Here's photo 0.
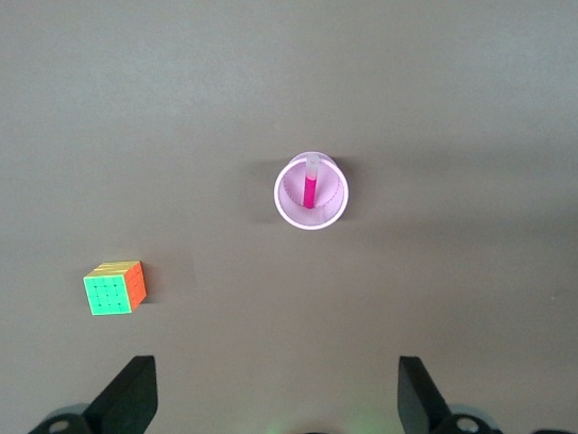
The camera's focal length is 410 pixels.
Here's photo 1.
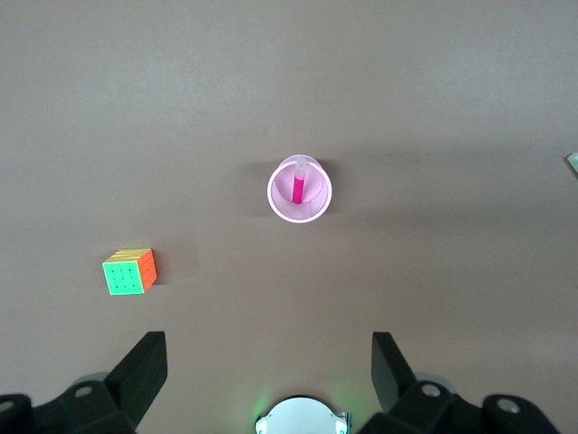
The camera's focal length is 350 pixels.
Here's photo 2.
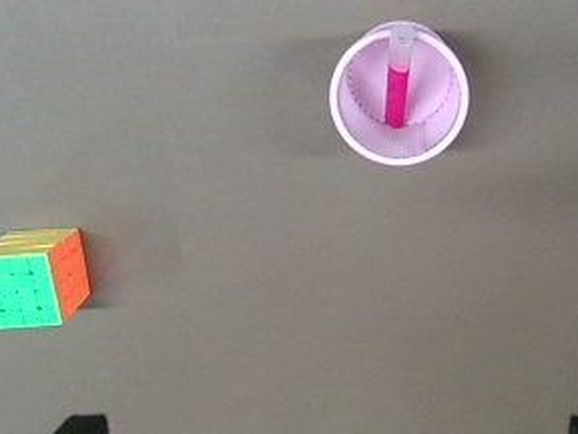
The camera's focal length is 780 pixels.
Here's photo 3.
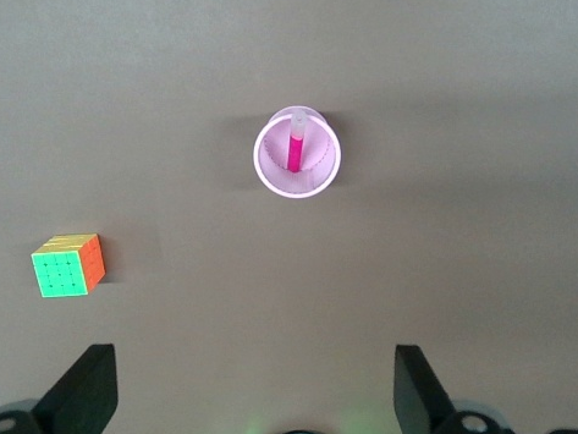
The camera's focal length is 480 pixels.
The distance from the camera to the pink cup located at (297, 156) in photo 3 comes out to 54.2 centimeters.
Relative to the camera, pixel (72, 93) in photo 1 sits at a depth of 55.1 centimeters.
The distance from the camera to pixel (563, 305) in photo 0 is 62.3 centimeters.
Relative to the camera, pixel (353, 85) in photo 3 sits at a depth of 55.9 centimeters.
